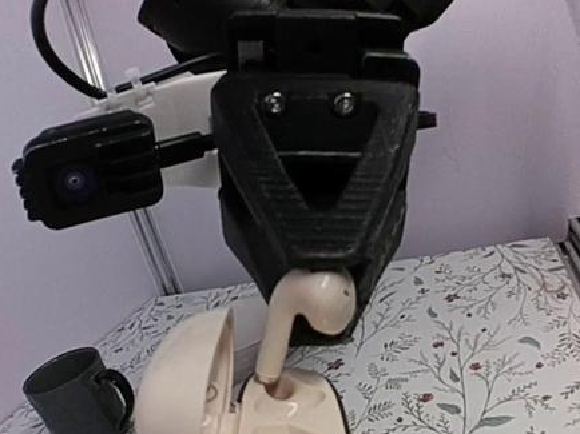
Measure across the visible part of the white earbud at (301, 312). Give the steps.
Real size ≈ 2.5 cm
Endpoints: (260, 345), (349, 275)
Size in the image = √((349 − 260)² + (345 − 275)²) = 113 px
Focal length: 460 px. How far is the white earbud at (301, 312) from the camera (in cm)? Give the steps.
Depth = focal length × real size / size in the image = 460 × 2.5 / 113 = 10.2 cm
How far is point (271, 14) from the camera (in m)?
0.137
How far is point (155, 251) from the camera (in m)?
0.870
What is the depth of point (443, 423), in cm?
32.1
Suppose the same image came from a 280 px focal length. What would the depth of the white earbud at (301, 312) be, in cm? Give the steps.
Depth = focal length × real size / size in the image = 280 × 2.5 / 113 = 6.2 cm
